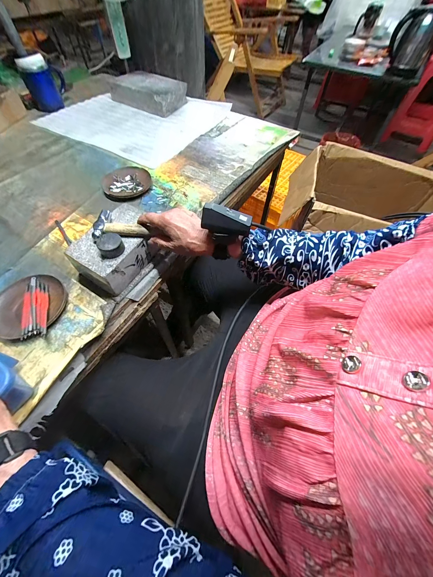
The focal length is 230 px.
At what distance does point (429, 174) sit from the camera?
522 millimetres

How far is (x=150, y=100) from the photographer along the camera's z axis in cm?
73.5

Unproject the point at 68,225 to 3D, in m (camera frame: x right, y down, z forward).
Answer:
(-0.316, -0.135, 0.483)

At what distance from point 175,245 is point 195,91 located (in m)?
1.921

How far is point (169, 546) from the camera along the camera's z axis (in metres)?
0.184

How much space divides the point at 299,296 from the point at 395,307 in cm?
13.3

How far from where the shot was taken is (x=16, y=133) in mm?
690

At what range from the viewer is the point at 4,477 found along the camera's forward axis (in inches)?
7.48

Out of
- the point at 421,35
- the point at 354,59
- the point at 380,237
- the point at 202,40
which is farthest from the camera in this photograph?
the point at 202,40

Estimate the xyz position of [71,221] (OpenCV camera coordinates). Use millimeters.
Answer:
(-312, -144, 489)

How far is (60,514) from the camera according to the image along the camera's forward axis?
0.591ft

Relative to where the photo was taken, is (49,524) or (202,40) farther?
(202,40)

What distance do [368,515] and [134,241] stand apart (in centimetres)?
39.6

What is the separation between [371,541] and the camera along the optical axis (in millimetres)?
109

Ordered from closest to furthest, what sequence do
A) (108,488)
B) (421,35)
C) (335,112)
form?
(108,488)
(421,35)
(335,112)

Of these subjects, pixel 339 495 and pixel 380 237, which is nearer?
pixel 339 495

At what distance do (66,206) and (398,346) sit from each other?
2.081 ft

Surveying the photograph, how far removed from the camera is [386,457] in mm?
115

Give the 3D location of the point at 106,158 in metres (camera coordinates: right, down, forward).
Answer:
(-0.309, -0.365, 0.636)

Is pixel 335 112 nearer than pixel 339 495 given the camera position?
No

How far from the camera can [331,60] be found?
4.406ft

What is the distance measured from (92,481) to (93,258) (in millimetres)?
287

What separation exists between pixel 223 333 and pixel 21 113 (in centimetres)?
96.2
